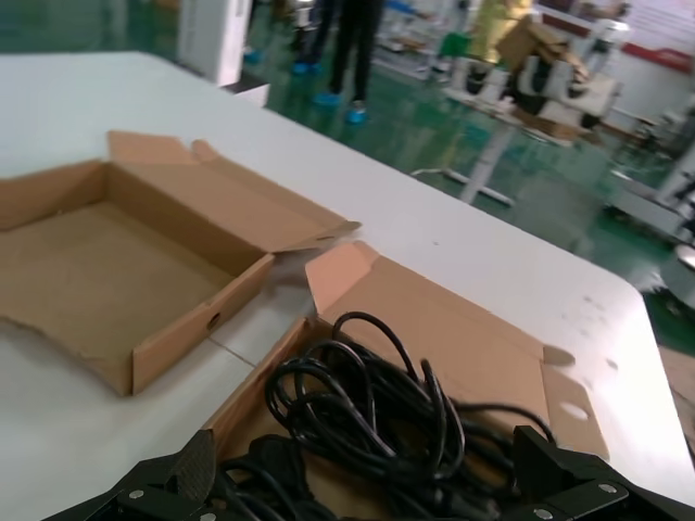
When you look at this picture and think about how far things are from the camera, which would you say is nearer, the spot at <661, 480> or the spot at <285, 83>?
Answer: spot at <661, 480>
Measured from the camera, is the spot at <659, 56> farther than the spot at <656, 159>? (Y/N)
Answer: Y.
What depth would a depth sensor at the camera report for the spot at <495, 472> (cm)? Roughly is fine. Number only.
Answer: 32
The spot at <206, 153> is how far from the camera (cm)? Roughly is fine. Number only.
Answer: 64
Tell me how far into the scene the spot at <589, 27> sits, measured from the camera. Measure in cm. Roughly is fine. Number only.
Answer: 400
